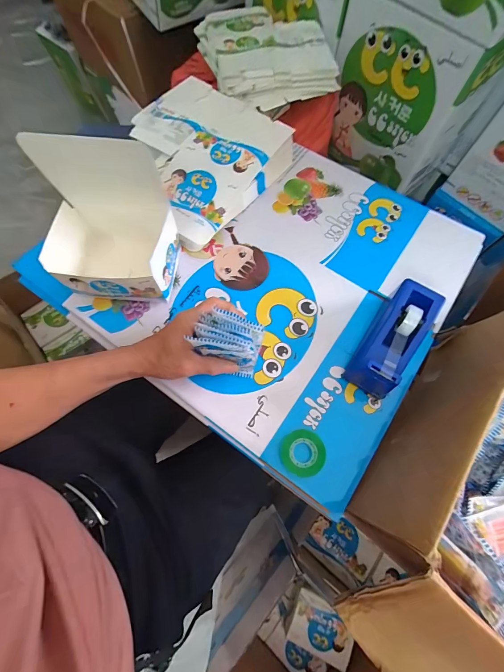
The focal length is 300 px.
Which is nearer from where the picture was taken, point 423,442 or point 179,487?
point 423,442

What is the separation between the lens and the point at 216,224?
0.464m

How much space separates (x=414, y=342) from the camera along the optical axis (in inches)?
15.10

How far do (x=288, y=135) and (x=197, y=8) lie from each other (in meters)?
0.716

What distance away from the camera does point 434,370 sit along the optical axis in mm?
449

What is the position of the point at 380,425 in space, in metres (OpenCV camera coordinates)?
(0.174, 0.121, 0.409)

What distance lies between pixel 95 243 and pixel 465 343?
1.990ft

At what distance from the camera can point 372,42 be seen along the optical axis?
652 millimetres

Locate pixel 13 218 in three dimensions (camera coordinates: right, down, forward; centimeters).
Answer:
(-102.7, -50.5, 129.7)

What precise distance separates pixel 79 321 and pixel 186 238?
0.207m

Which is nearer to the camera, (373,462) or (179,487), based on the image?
(373,462)

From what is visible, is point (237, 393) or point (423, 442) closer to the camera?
point (423, 442)

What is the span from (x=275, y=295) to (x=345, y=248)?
14.9cm

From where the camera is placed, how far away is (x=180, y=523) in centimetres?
43.2

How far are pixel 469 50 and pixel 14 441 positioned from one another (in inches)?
36.69

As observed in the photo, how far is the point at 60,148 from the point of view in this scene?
0.326 metres

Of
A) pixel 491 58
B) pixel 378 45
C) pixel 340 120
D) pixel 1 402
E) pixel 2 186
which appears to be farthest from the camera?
pixel 2 186

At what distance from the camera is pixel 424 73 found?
0.618 metres

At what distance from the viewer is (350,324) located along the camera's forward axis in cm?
45.4

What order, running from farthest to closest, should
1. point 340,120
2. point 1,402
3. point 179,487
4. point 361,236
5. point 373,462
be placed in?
point 340,120 → point 361,236 → point 179,487 → point 373,462 → point 1,402

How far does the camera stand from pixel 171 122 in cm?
53.6

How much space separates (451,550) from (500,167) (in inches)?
35.64

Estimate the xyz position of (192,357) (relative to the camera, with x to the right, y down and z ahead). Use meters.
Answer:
(-0.071, 0.026, 0.363)
